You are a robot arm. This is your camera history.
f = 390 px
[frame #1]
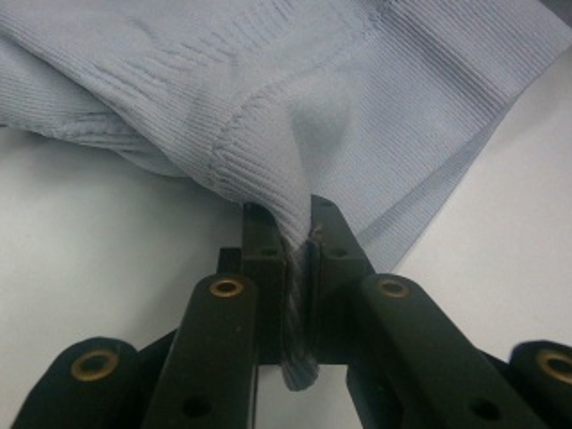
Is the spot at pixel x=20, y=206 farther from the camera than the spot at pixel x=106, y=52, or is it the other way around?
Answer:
The spot at pixel x=20, y=206
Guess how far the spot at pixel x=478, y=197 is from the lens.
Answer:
About 149 millimeters
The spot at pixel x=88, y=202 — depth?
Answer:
About 130 millimeters
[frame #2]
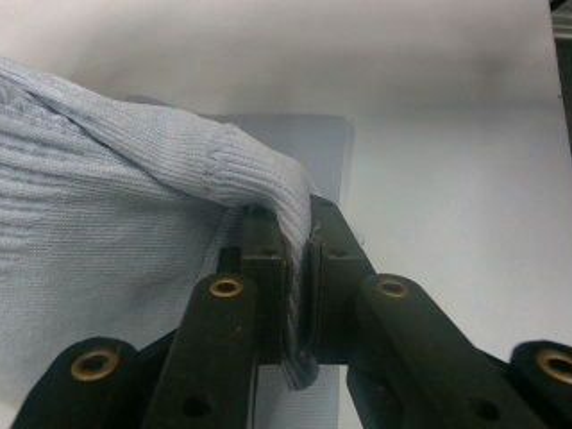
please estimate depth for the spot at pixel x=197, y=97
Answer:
About 244 millimeters
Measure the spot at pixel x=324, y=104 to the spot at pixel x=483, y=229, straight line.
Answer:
About 109 millimeters
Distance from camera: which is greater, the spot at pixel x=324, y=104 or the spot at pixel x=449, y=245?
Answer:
The spot at pixel x=324, y=104
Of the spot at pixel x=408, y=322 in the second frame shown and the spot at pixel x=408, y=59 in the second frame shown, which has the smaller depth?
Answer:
The spot at pixel x=408, y=322 in the second frame shown
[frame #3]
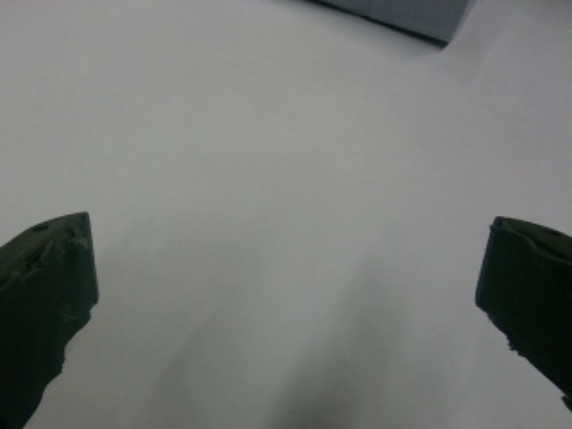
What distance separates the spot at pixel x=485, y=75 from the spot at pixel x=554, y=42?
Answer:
About 77 millimeters
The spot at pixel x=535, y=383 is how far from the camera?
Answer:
About 139 millimeters
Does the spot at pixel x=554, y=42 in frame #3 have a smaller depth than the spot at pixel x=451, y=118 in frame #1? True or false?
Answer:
False
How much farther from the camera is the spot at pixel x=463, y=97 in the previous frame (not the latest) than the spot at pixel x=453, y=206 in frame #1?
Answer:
84 millimeters
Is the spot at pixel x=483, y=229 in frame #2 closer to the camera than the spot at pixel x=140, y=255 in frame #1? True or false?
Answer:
False
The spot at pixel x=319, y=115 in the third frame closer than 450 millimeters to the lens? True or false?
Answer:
True
